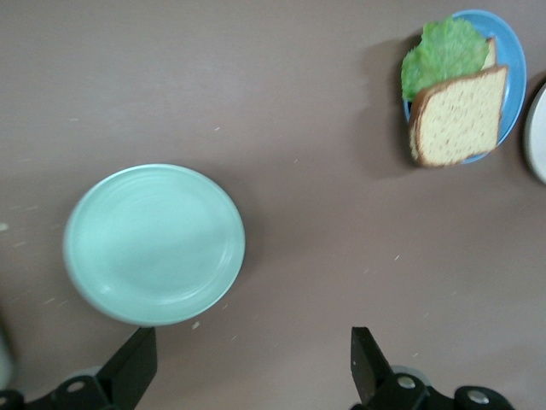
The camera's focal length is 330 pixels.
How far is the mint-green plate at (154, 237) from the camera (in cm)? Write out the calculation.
Actual span ≈ 20.2 cm
Opposite edges: (64, 244), (244, 244)
Apparent span = 244 − 64 = 180 px
Depth = focal length × actual span ÷ apparent span = 330 × 20.2 ÷ 180 = 37.0 cm
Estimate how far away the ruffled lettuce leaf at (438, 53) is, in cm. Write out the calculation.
Actual span ≈ 7.1 cm
Opposite edges: (425, 25), (449, 78)
Apparent span = √((449 − 425)² + (78 − 25)²) = 58 px
Depth = focal length × actual span ÷ apparent span = 330 × 7.1 ÷ 58 = 40.4 cm
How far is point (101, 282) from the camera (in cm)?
39.2
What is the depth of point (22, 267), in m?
0.379
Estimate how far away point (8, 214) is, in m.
0.364
